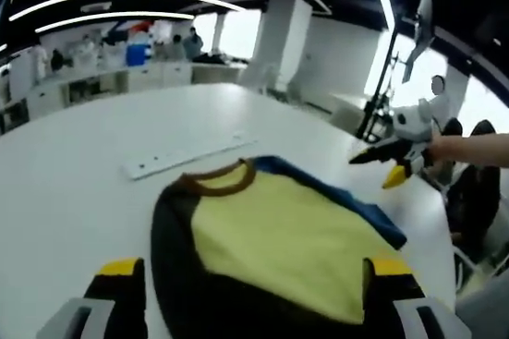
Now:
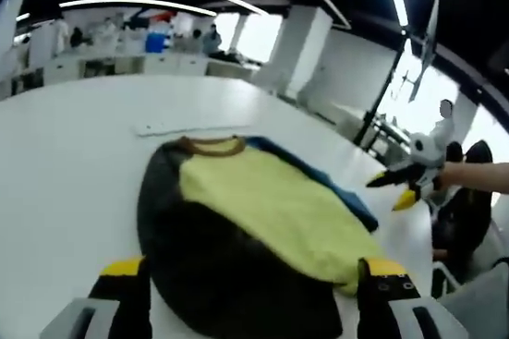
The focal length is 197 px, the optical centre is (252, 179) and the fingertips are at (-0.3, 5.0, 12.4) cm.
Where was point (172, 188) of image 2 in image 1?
[188, 256]
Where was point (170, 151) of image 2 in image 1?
[174, 199]
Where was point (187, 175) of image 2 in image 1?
[201, 232]
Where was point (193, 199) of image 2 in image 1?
[217, 270]
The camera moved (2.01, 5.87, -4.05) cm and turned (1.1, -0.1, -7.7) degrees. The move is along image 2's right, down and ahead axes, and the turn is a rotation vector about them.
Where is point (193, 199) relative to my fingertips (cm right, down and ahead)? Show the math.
In image 1: (217, 270)
Lens distortion: too large to triangulate
Depth ≈ 20.3 cm
Right of the camera ≈ -6.3 cm
Down from the camera ≈ 2.1 cm
Offset = (right, down, depth) − fingertips = (-6.3, 2.1, 20.3) − (-0.3, 5.0, 12.4) = (-6.0, -2.9, 7.9) cm
Between the fingers? no
